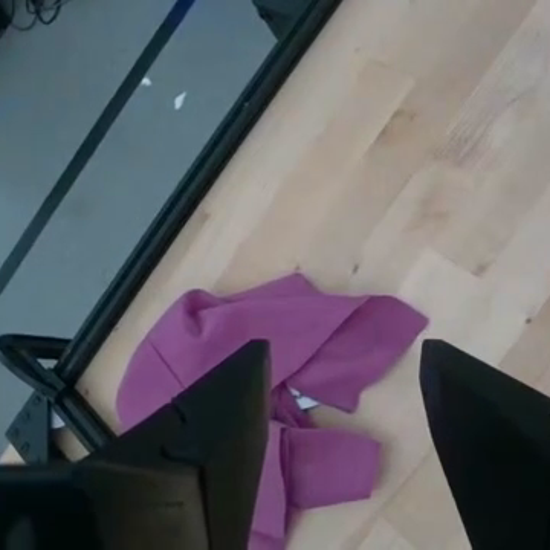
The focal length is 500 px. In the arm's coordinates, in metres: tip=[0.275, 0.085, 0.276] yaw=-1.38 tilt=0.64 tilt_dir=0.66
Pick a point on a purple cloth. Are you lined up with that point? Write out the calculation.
Purple cloth: at (300, 359)
Going straight down, the gripper lands at: (438, 381)
Gap right in the image ≈ -0.103 m
Gap up in the image ≈ 0.018 m
Image right, in the arm's axes = (cos(yaw), sin(yaw)) = (cos(-1.38), sin(-1.38)) = (0.190, -0.982)
Image up, in the arm's axes = (-sin(yaw), cos(yaw)) = (0.982, 0.190)
Move = gap right × image right + gap up × image up = -0.103 × (0.190, -0.982) + 0.018 × (0.982, 0.190) = (-0.002, 0.105) m
New position = tip + move = (0.275, 0.085) + (-0.002, 0.105) = (0.273, 0.190) m
Length of the move = √((-0.002)² + 0.105²) = 0.105 m
Lined up (within 0.02 m)? 0.105 ≥ 0.02, so no
